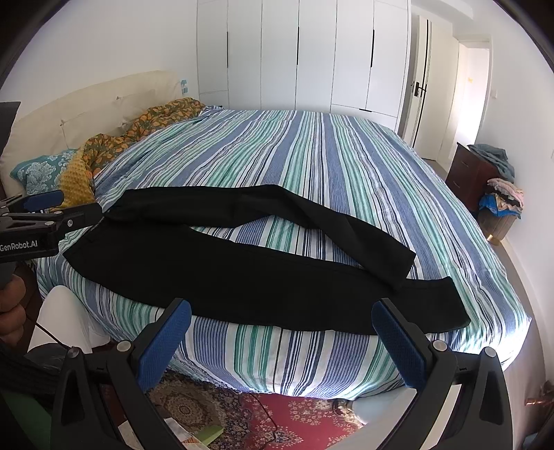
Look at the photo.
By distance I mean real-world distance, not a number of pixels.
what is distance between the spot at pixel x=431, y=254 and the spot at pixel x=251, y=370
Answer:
450mm.
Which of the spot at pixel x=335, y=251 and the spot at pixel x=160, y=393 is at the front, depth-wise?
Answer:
The spot at pixel x=335, y=251.
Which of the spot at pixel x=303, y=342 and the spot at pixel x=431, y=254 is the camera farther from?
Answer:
The spot at pixel x=431, y=254.
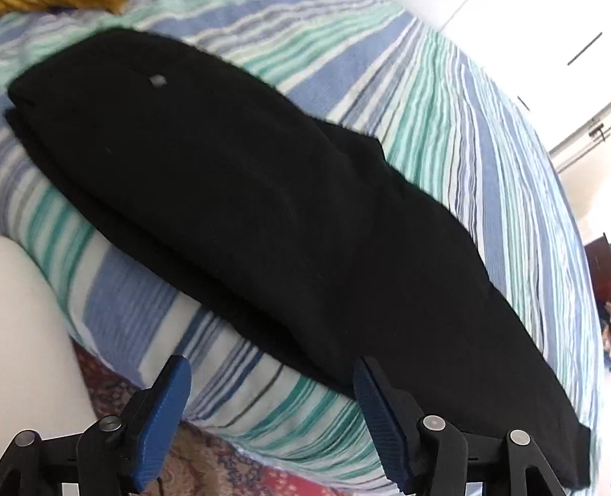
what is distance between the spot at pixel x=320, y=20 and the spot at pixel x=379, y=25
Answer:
328mm.
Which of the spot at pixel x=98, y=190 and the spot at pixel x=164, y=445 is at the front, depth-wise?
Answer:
The spot at pixel x=164, y=445.
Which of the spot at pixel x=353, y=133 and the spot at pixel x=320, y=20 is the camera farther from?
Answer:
The spot at pixel x=320, y=20.
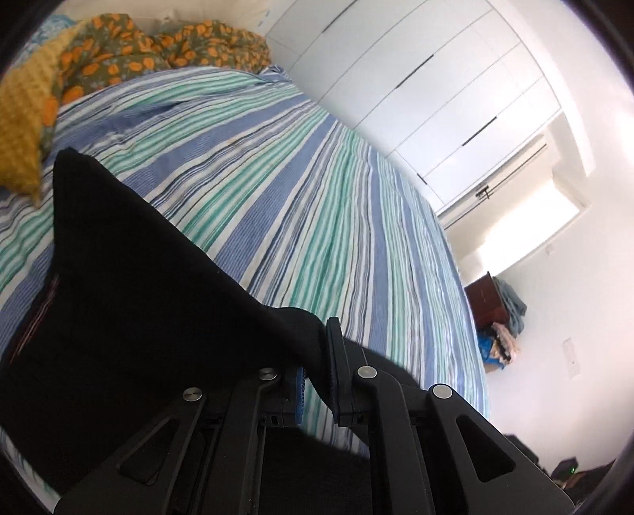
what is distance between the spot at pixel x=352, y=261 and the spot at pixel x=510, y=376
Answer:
2133mm.
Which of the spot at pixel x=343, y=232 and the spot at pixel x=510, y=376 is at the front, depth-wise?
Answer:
The spot at pixel x=343, y=232.
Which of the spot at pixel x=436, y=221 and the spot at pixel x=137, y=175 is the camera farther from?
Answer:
The spot at pixel x=436, y=221.
